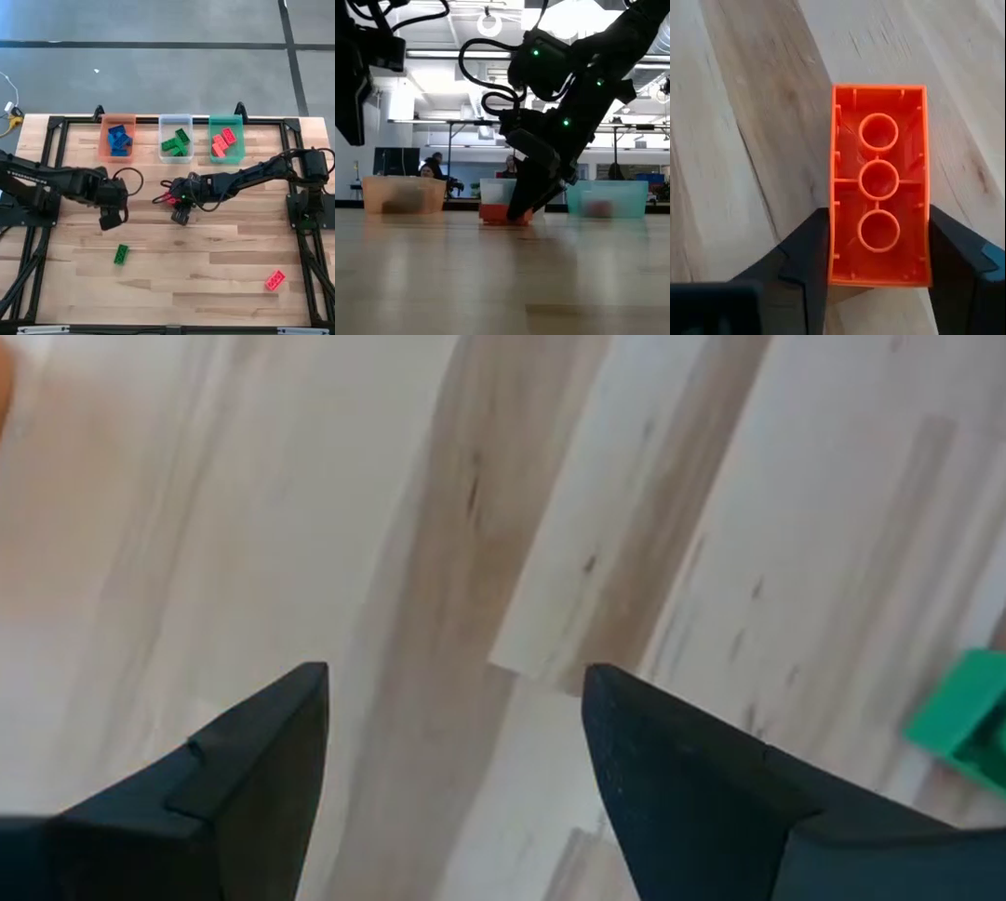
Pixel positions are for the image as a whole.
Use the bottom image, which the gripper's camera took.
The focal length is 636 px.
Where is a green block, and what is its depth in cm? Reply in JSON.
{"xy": [983, 715], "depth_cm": 16.1}
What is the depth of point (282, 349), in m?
0.206
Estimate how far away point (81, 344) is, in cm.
21.5
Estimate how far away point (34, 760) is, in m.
0.229
